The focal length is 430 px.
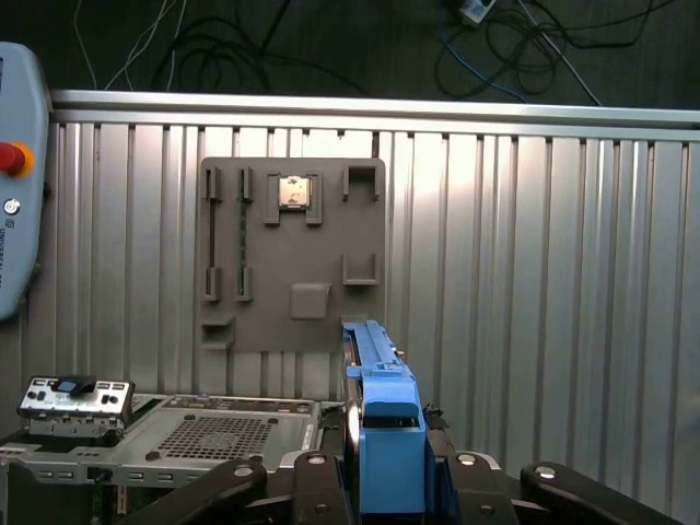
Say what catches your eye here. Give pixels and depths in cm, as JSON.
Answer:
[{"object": "disk", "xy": [377, 377], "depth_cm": 14.8}]

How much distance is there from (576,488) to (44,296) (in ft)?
1.847

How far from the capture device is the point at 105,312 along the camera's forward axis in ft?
1.621

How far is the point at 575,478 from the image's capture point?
103mm

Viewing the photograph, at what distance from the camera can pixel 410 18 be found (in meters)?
1.298

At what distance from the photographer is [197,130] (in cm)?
48.9

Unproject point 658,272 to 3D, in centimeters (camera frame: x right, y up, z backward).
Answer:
(35.9, -0.6, -49.7)

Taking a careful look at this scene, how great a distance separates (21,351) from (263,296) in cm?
28.7

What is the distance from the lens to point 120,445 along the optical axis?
0.355 metres

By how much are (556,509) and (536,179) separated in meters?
0.454

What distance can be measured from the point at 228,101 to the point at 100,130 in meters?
0.153

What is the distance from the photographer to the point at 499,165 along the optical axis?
49.3 centimetres

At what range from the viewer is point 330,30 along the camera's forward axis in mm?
1298

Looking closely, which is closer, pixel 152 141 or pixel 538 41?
pixel 152 141

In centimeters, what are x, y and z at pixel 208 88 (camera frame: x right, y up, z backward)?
(-43.1, 54.7, -130.9)

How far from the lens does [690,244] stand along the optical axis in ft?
1.632

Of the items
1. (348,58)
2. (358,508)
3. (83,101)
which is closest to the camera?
(358,508)

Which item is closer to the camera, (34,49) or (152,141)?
(152,141)
